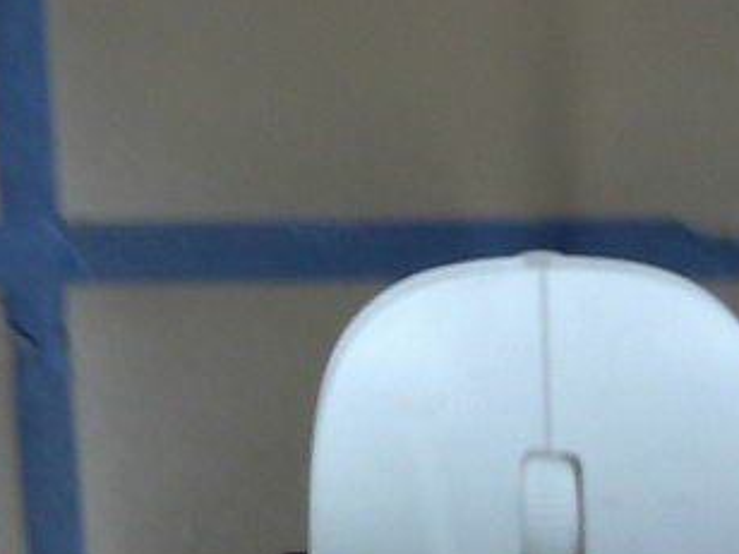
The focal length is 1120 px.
### What's the range from the camera to the point at (277, 157), in mm? Just the number.
176

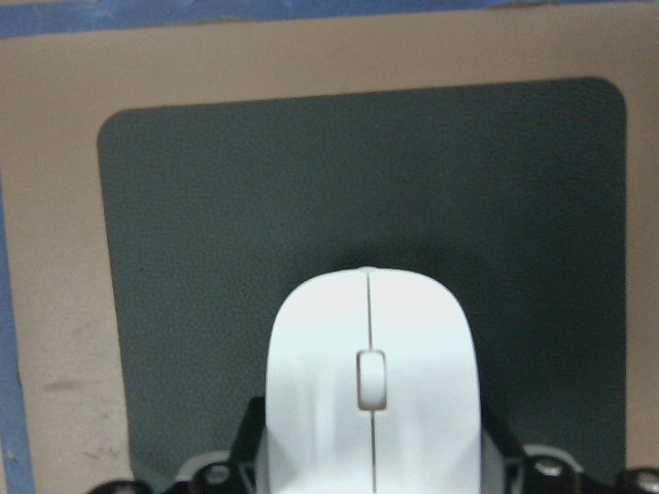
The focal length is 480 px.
### What's the range from the camera to the point at (517, 464), in mm? Just the number.
112

